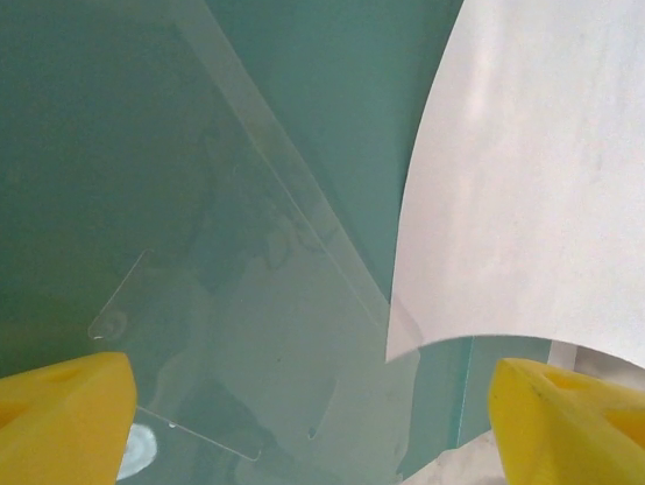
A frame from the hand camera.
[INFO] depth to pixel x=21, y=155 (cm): 7.8
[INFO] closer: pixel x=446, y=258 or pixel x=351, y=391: pixel x=351, y=391
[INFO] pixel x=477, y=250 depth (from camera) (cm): 23.9
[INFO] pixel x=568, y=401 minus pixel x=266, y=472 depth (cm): -6.9
